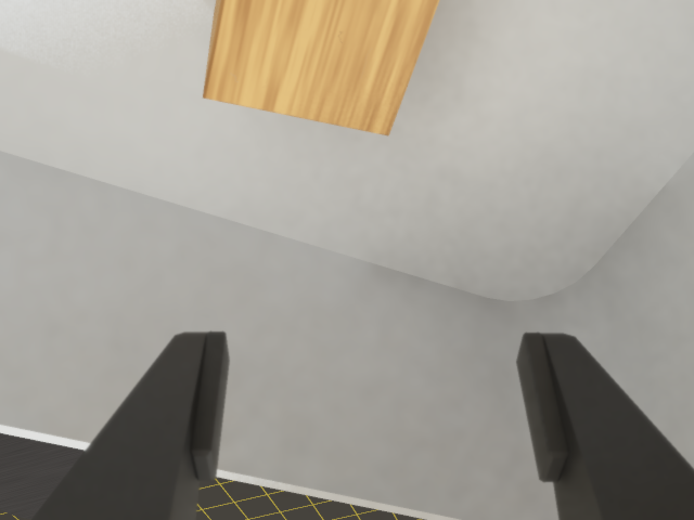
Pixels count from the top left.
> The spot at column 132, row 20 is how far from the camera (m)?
0.200
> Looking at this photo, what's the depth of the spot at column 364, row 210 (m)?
0.245
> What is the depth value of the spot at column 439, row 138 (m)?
0.229
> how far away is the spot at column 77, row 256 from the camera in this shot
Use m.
0.208
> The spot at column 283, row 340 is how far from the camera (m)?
0.219
